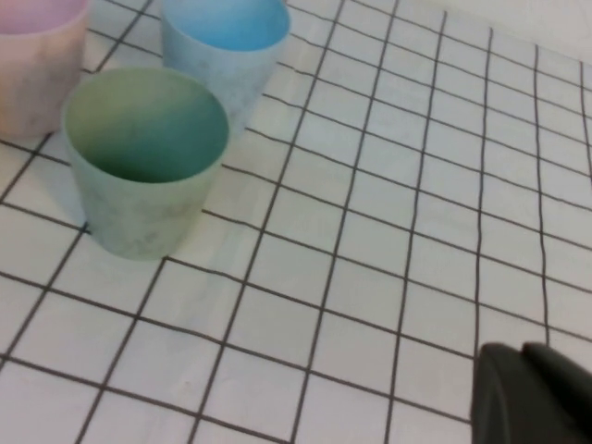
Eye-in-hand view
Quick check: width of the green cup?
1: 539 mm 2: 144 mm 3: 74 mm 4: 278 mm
3
